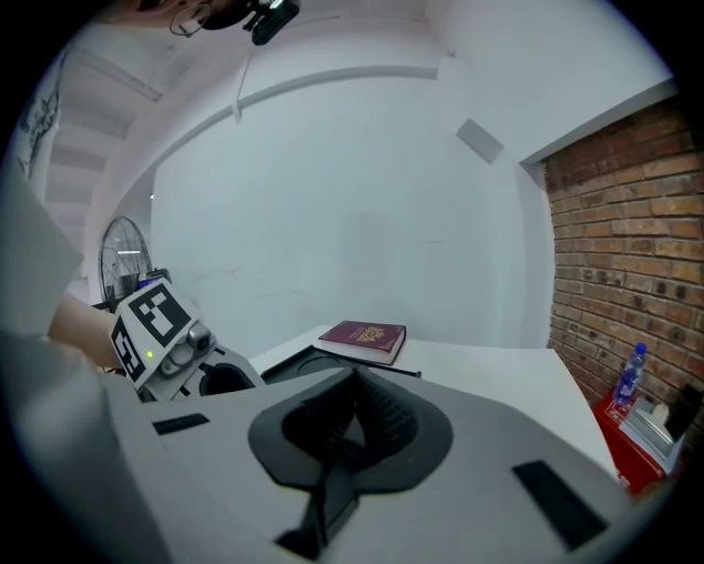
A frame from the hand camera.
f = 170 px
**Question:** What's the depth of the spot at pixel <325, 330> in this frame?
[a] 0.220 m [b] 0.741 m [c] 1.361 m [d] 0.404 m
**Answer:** [b]

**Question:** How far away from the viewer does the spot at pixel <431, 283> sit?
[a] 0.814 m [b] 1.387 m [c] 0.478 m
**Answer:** [a]

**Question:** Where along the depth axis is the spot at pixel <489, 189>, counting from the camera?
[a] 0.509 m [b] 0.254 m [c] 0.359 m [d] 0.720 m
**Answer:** [d]

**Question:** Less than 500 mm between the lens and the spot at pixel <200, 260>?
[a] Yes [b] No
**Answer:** [b]

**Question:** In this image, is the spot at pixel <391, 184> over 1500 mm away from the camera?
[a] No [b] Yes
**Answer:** [a]

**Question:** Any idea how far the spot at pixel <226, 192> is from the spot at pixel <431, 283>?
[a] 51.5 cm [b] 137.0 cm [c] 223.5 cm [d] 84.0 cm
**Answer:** [b]

